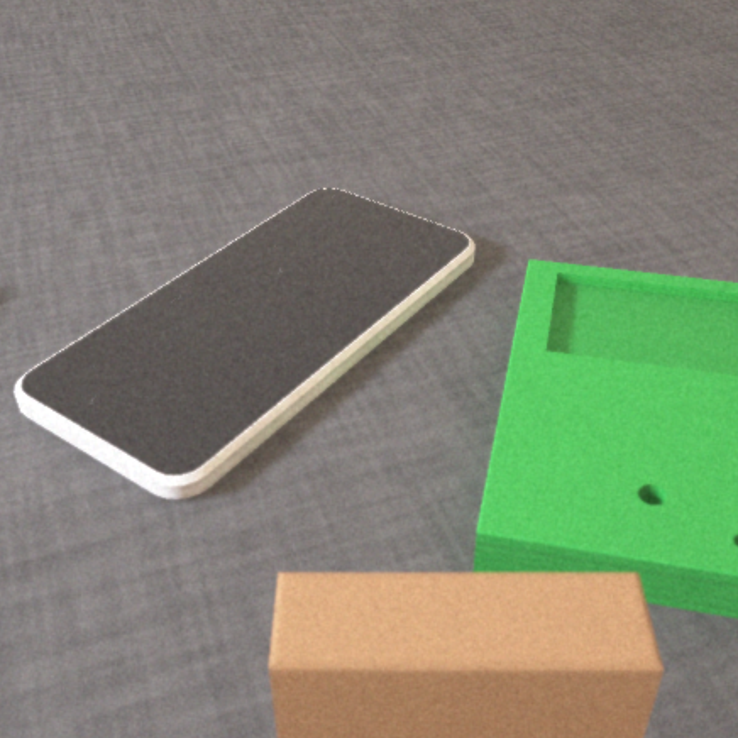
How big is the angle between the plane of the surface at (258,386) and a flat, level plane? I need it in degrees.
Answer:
~0°
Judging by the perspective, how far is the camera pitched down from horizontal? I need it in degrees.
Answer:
~39°
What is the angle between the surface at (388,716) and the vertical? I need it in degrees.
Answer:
~0°
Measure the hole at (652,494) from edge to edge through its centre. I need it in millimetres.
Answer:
~7 millimetres
